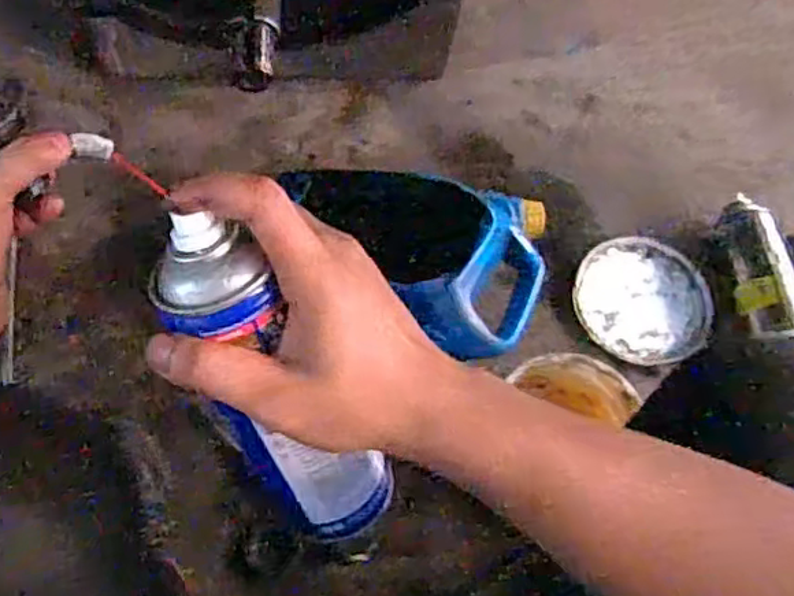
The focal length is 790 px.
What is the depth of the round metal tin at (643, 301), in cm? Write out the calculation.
Endpoints: (572, 301), (713, 302)
Physical span ≈ 16.5 cm
Apparent span = √((713 − 572)² + (302 − 301)²) = 141 px
Distance = focal length × physical span ÷ apparent span = 790 × 16.5 ÷ 141 = 92.4 cm
